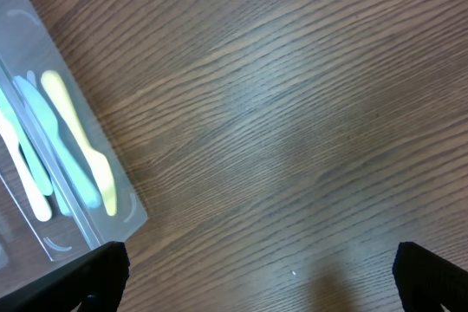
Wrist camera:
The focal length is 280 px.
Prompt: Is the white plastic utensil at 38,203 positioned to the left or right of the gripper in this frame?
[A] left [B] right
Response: A

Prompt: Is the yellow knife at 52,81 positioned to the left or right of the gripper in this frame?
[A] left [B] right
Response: A

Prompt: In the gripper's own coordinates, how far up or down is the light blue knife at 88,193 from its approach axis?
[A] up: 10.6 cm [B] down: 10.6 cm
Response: B

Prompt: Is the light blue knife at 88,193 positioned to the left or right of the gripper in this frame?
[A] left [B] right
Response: A

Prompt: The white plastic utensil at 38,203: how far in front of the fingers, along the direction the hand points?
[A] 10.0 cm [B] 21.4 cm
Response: B

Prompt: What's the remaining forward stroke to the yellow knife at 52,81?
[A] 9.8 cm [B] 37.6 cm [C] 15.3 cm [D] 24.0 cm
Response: D

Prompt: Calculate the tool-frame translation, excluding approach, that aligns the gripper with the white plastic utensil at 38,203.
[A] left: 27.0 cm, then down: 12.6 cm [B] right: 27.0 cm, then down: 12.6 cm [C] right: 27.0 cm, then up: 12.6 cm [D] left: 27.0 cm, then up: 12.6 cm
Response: A

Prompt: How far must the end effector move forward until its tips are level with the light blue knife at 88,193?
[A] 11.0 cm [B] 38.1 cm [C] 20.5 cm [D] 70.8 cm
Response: C

